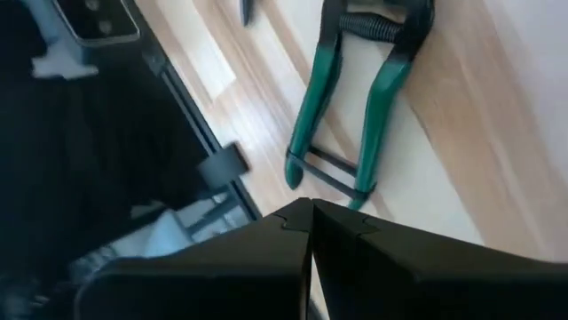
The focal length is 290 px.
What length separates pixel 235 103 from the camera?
0.199 m

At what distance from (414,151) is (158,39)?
20.1 cm

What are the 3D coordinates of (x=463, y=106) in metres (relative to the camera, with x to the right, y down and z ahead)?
(0.074, -0.023, 0.118)

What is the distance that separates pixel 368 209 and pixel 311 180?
0.040m

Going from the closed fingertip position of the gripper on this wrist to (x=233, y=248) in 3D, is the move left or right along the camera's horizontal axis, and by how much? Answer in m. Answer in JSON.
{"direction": "left", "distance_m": 0.019}

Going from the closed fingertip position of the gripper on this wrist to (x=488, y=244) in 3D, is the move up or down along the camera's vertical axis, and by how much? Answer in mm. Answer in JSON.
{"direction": "down", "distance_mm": 20}

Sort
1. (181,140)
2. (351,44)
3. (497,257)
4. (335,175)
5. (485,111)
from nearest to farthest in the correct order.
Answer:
(497,257) → (485,111) → (351,44) → (335,175) → (181,140)

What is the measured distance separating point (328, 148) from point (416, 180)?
50mm

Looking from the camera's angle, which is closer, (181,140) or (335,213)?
(335,213)

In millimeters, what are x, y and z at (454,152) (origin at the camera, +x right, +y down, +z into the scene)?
(76, -4, 128)

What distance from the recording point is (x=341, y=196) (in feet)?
0.579

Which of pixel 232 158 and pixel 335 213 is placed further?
pixel 232 158

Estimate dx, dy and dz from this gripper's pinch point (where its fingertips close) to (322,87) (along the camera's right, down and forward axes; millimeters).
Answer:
(8, -55, 33)

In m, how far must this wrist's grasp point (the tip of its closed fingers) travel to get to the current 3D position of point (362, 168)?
0.047

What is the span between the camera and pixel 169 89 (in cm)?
23.9

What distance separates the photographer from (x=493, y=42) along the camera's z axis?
0.343 feet

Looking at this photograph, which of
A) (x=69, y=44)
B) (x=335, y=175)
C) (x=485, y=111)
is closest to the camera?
(x=485, y=111)

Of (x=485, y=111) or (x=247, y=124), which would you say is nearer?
(x=485, y=111)

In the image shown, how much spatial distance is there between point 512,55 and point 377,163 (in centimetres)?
6.6

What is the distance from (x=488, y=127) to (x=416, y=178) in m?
0.039

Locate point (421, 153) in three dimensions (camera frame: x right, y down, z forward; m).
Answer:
(0.065, -0.004, 0.137)

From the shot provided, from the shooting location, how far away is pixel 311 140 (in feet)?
0.543

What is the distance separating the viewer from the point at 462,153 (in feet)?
0.413

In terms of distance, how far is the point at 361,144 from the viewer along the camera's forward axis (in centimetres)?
14.1

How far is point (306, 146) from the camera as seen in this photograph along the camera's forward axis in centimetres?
16.6

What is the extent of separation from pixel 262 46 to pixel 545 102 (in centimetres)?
13.2

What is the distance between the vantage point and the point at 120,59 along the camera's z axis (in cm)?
21.4
